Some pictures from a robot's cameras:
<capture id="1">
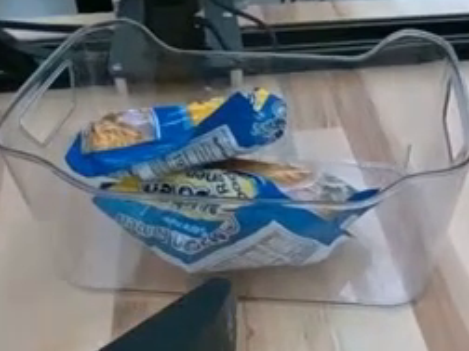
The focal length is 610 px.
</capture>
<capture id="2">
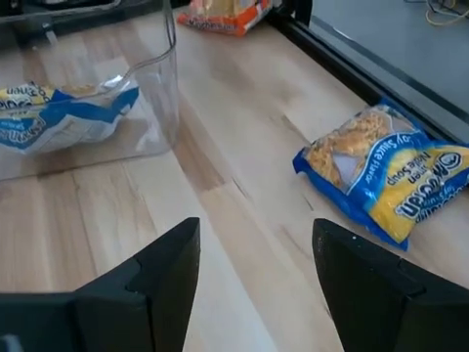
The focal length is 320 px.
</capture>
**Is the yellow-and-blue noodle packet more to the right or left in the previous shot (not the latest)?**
left

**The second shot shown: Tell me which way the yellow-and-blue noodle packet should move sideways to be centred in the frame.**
left

